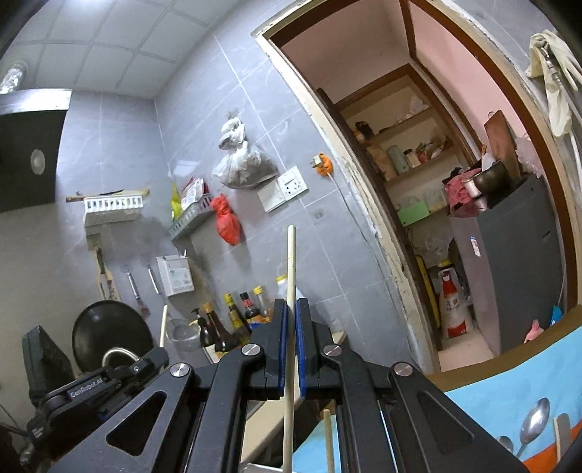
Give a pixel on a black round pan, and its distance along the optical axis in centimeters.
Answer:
(111, 331), 50.6 centimeters

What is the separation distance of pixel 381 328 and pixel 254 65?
1072 mm

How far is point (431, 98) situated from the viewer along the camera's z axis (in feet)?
4.45

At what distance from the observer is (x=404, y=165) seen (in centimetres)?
165.5

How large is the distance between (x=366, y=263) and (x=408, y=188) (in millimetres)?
1401

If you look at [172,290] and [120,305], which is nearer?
[120,305]

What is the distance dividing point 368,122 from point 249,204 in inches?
62.08

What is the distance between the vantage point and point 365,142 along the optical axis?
5.728 ft

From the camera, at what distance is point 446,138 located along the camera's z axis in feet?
4.78

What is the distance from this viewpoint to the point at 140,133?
96.7 cm

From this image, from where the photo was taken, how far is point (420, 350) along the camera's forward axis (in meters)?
0.58

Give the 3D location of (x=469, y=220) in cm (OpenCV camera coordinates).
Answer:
(80.2, -8.2, 79.4)

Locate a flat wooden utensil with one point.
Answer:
(562,432)

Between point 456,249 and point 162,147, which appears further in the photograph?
point 456,249

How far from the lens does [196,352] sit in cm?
77.5

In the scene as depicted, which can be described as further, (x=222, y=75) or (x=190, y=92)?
(x=190, y=92)

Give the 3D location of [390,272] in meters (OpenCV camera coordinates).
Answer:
(0.287, 0.101, 0.614)

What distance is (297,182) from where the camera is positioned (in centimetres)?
70.7

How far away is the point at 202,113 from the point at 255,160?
487mm
